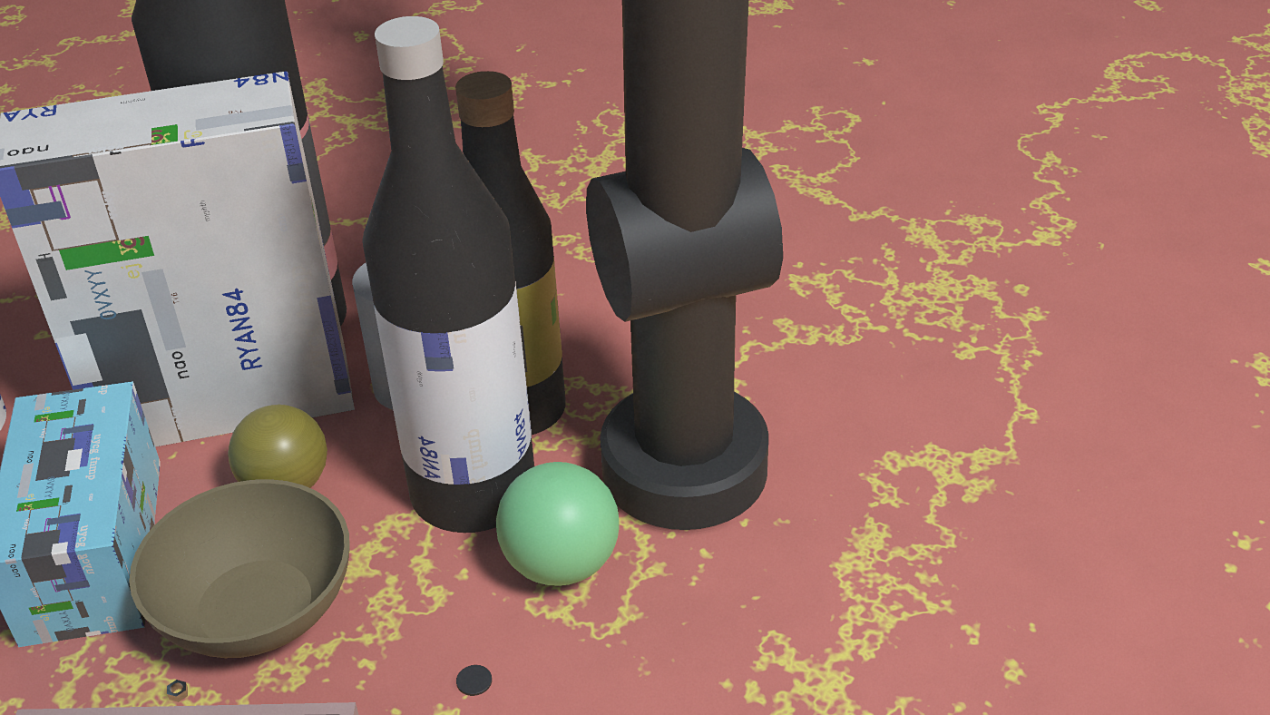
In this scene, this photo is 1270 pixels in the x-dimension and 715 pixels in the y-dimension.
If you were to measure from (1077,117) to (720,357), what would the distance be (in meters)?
0.528

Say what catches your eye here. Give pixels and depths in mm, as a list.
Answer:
- box (180, 250): 821 mm
- bottle (444, 298): 731 mm

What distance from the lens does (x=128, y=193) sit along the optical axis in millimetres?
791

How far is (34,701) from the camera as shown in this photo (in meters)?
0.760

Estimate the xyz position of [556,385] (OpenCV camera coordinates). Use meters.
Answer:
(-0.048, 0.017, 0.896)

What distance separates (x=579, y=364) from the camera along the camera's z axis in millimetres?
954

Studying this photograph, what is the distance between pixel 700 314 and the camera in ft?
2.490

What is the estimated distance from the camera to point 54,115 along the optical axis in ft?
2.636

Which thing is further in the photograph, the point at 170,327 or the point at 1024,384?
the point at 1024,384

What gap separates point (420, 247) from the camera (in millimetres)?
718

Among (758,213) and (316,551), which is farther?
(316,551)

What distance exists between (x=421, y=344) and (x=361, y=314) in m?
0.147

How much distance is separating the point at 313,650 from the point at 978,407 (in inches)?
16.87

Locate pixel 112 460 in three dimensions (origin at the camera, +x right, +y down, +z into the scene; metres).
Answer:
(-0.288, 0.057, 0.800)

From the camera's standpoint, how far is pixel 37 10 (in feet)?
4.484

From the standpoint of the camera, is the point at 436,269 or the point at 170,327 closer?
the point at 436,269

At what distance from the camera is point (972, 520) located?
83.8 centimetres

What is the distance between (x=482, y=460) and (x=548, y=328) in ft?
0.323
